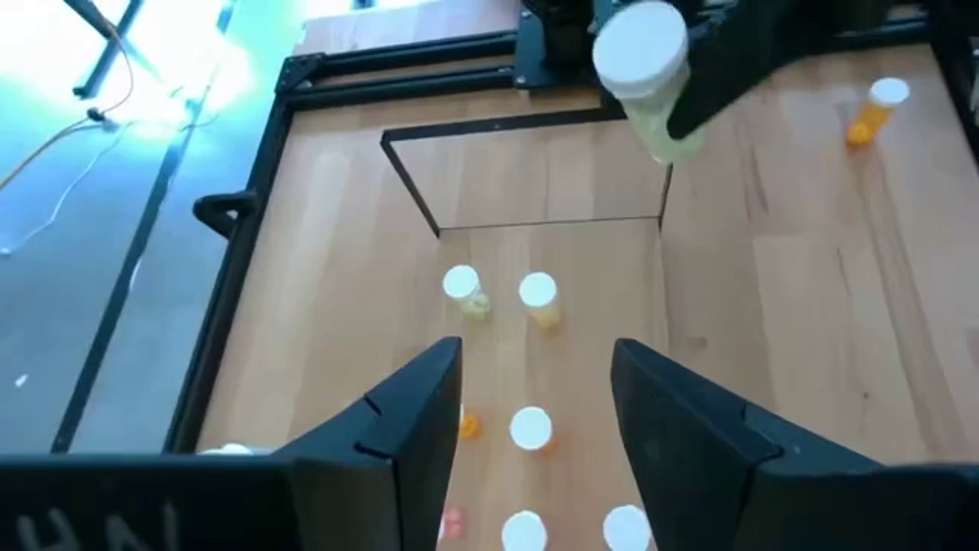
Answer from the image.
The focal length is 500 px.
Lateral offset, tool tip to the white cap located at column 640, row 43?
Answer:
right: 33 mm
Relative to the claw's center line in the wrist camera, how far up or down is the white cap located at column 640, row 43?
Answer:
up: 71 mm
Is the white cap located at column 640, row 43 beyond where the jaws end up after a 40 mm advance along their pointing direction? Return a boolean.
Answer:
true
